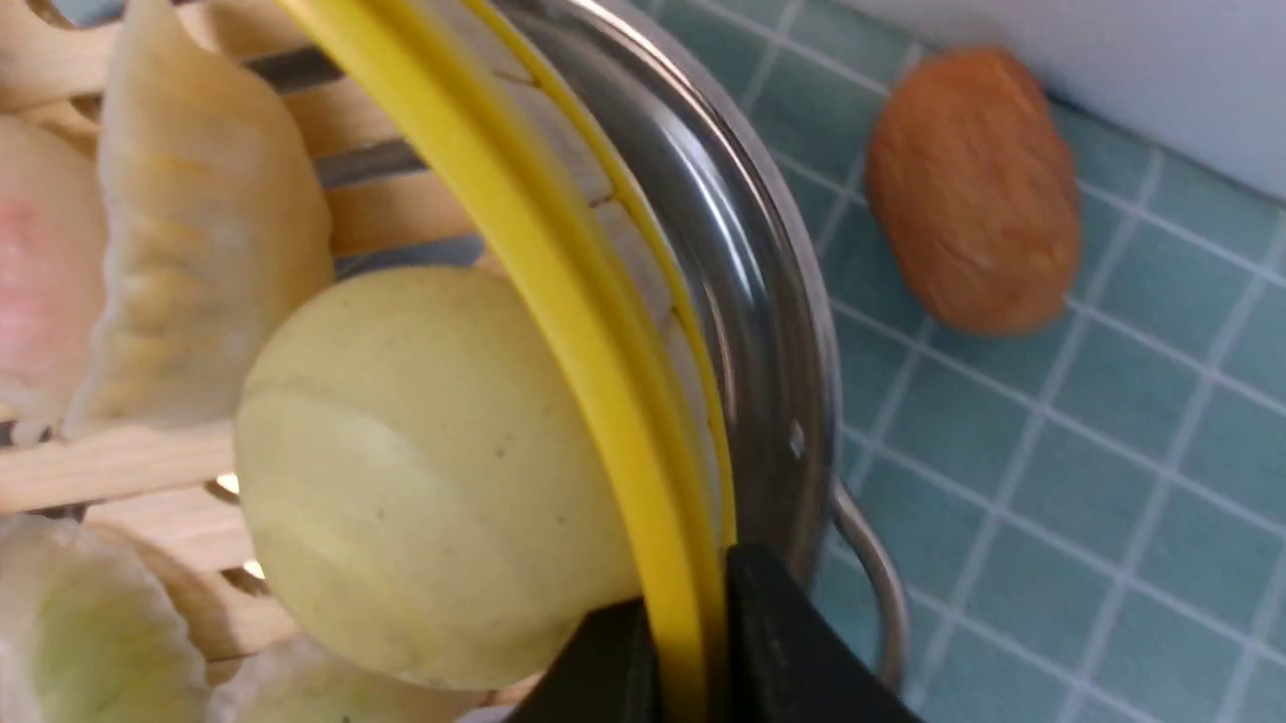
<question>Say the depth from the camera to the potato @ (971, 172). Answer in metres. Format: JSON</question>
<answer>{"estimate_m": 0.279}</answer>
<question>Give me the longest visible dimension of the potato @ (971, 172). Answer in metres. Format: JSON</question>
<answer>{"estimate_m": 0.091}</answer>
